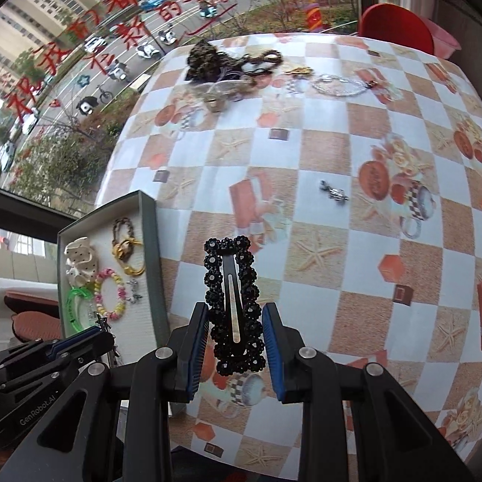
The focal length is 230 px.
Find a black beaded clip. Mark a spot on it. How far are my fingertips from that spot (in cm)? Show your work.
Where the fingertips would meet: pixel (236, 316), depth ≈ 12.9 cm
Black beaded clip: pixel (237, 357), depth ≈ 11.3 cm
Forward = object depth − fingertip depth = 11.3 − 12.9 = -1.6 cm
Right of the fingertips ≈ 0.0 cm
Down from the fingertips ≈ 1.9 cm
Distance = √(forward² + right² + down²) = √((-1.6)² + 0.0² + 1.9²) = 2.5 cm
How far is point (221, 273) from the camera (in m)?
0.132
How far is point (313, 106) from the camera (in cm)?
26.2
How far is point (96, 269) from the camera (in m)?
0.310
